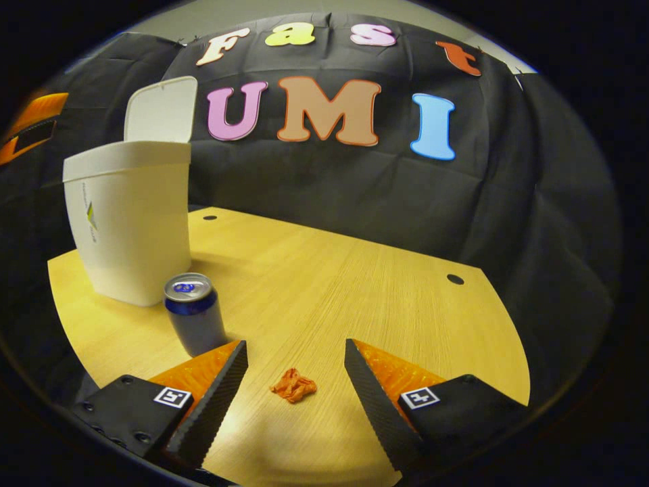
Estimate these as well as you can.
### how far away is the small crumpled orange paper at (294, 386) from the camera in this shot
approximately 7.3 inches

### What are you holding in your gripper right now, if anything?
Nothing, the jaws are open

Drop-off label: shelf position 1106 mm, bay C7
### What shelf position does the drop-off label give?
The label gives a shelf position of 1106 mm.

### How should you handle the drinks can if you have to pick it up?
Gently, upright, without crushing it

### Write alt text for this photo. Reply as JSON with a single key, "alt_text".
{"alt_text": "Fisheye view of a two-jawed gripper over a wooden desk with a small crumpled orange item, a dark blue can and a white bin with its lid open, in front of a black cloth with colourful letters."}

